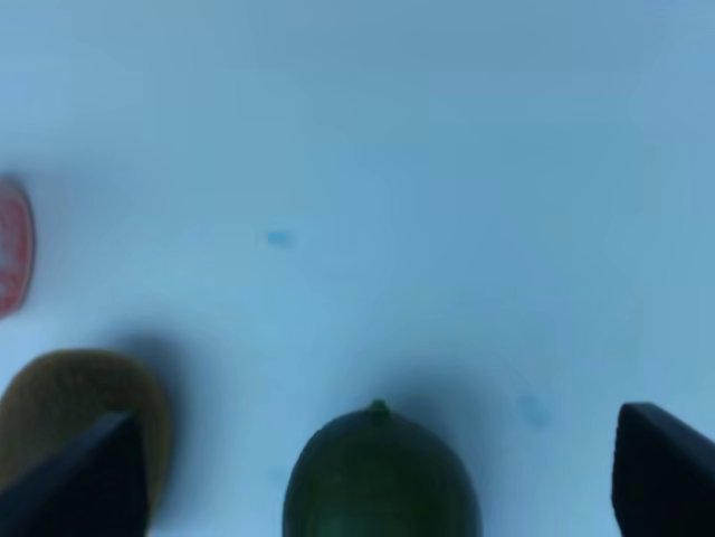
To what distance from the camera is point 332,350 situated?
0.24 m

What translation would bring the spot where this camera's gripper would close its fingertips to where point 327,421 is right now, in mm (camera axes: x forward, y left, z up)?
(122, 15, -22)

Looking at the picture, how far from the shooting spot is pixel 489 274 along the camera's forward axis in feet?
0.76

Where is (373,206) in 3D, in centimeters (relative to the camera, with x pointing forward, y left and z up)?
(24.1, -0.6, 2.4)

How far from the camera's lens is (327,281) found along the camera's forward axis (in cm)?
24.4

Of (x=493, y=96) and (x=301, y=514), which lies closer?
(x=301, y=514)

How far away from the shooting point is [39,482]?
93 millimetres

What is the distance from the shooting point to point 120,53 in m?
0.26

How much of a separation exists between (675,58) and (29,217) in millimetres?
239

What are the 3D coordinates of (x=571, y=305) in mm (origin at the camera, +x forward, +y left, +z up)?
(226, -72, -11)

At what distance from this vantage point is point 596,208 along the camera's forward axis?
0.23m

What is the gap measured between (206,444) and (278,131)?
119 mm

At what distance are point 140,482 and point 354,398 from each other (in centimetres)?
12.6

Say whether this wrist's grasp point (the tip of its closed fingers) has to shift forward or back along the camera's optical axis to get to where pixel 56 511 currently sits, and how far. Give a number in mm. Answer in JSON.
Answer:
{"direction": "back", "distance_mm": 29}

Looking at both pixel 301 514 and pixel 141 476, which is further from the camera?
pixel 301 514

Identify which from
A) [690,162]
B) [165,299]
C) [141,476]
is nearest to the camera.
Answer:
[141,476]

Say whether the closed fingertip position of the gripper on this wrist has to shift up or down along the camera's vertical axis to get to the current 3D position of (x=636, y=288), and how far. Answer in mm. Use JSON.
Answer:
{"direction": "up", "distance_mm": 26}

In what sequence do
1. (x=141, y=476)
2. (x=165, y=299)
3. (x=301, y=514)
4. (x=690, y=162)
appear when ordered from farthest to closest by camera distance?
(x=165, y=299)
(x=690, y=162)
(x=301, y=514)
(x=141, y=476)

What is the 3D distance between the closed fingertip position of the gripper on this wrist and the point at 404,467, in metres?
0.07

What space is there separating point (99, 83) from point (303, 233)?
4.01 inches

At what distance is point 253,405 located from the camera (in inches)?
9.77

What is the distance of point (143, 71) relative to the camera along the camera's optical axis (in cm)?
26.1

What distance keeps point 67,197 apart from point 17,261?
0.110 feet

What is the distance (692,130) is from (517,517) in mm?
139

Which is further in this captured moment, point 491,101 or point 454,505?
point 491,101

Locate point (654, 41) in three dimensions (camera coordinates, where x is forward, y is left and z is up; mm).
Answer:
(224, -98, 76)

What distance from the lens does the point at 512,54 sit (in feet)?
0.77
